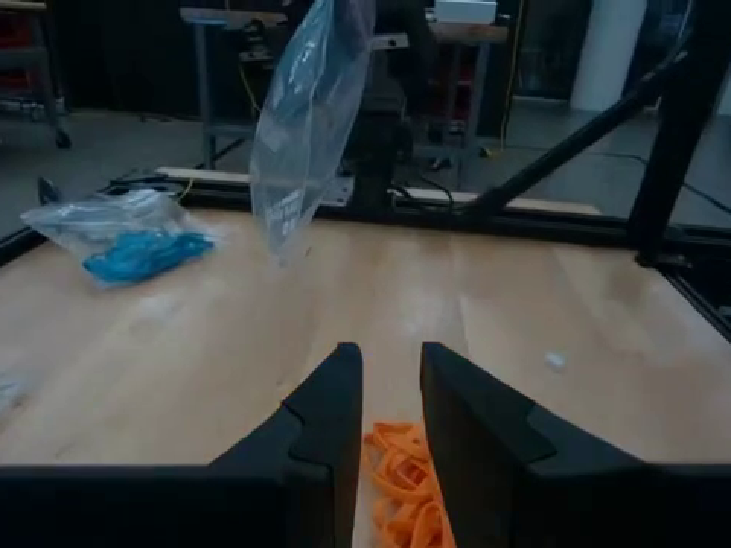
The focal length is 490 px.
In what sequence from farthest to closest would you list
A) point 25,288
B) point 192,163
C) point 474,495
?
point 192,163 > point 25,288 > point 474,495

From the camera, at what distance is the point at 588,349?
0.434m

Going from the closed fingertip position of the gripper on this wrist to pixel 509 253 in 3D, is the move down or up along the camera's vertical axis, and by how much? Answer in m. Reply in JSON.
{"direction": "up", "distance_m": 0.046}

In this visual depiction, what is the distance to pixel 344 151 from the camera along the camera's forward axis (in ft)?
2.102

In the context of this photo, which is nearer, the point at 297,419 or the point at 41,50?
the point at 297,419

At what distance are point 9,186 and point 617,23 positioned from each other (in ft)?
18.196

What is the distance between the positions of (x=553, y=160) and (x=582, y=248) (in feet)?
0.399

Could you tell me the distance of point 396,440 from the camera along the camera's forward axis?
29.2cm

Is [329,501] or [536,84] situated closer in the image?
[329,501]

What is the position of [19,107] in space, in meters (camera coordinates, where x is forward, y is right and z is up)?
(4.274, -3.088, 1.485)

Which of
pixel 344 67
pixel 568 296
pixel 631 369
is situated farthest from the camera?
pixel 568 296

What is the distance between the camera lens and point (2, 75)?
3577 mm

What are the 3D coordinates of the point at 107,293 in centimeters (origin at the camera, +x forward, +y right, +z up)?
(46.2, -24.7, -1.8)

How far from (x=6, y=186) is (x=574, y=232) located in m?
3.303

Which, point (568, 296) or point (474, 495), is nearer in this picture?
point (474, 495)

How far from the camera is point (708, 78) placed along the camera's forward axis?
55.7cm

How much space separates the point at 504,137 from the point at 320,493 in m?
5.108

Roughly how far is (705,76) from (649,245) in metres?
0.205

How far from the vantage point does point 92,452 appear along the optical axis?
29.2 cm

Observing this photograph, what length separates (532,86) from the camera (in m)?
5.627

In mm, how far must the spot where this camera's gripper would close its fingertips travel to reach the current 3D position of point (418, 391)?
268

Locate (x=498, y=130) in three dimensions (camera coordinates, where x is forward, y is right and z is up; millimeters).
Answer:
(4782, 1278, 1383)

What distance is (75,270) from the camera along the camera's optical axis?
0.498 metres

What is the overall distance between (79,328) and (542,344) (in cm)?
39.9

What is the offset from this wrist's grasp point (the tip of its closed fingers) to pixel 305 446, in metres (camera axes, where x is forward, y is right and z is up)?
(-0.048, -0.015, -0.002)

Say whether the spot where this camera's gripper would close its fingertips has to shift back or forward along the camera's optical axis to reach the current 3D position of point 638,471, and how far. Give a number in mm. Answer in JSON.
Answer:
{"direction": "back", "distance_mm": 69}

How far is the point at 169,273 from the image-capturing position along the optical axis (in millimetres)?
510
